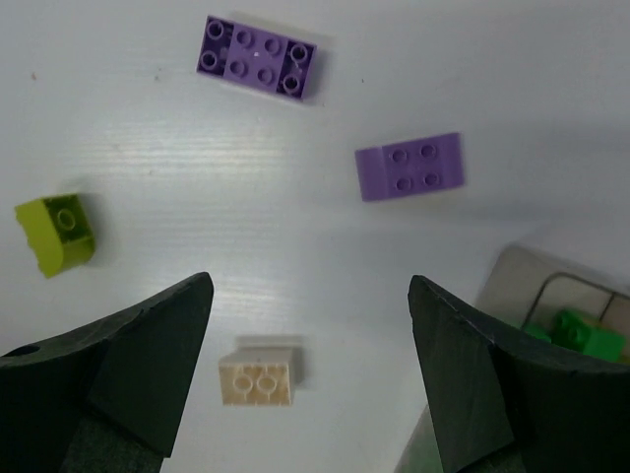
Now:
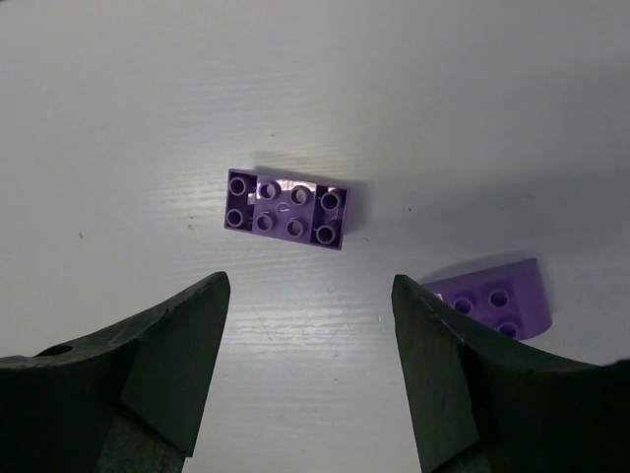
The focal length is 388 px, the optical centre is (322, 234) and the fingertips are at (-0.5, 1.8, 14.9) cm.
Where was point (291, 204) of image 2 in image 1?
[263, 52]
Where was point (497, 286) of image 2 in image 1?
[427, 143]
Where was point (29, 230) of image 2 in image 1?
out of view
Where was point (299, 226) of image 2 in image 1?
[269, 73]
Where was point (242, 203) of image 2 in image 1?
[218, 47]
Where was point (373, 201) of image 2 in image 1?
[332, 69]
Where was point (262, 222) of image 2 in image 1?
[234, 67]
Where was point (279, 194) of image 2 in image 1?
[253, 42]
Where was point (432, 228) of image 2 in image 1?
[379, 97]
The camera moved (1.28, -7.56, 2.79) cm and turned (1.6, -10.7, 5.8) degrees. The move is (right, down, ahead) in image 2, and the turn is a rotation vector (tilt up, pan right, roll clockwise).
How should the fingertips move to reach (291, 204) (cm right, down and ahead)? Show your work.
In image 1: (263, 52)
Lens distortion: small
Corrected for the turn = (263, 52) rotated by (-1.6, 10.7, -5.8) degrees = (319, 71)
Parallax in y = 71 - 204 = -133 px
Pixels from centre = 71 - 234 = -163 px
Depth = (focal length * move down - pixels from centre * move ahead) / parallax = (388 * (-7.56) - (-163) * 2.79) / (-133) = (-2933.28 - (-454.77)) / (-133) = -2478.51 / (-133) = 18.6 cm
Right of the camera = (x - centre x) * depth / focal length = (291 - 322) * 18.6 / 388 = -1.5 cm
Down from the camera = (y - centre y) * depth / focal length = (204 - 234) * 18.6 / 388 = -1.4 cm
Offset = (right, down, depth) - fingertips = (-1.5, -1.4, 18.6) - (-0.5, 1.8, 14.9) = (-1.0, -3.2, 3.7) cm
Between the fingers? no
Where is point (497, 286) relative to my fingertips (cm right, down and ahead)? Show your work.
In image 1: (427, 143)
Lens distortion: small
Corrected for the turn = (427, 143) rotated by (-1.6, 10.7, -5.8) degrees = (499, 134)
Parallax in y = 134 - 286 = -152 px
Pixels from centre = 134 - 234 = -100 px
Depth = (focal length * move down - pixels from centre * move ahead) / parallax = (388 * (-7.56) - (-100) * 2.79) / (-152) = (-2933.28 - (-279)) / (-152) = -2654.28 / (-152) = 17.5 cm
Right of the camera = (x - centre x) * depth / focal length = (497 - 322) * 17.5 / 388 = 7.9 cm
Down from the camera = (y - centre y) * depth / focal length = (286 - 234) * 17.5 / 388 = 2.3 cm
Offset = (right, down, depth) - fingertips = (7.9, 2.3, 17.5) - (-0.5, 1.8, 14.9) = (8.4, 0.5, 2.6) cm
Between the fingers? no
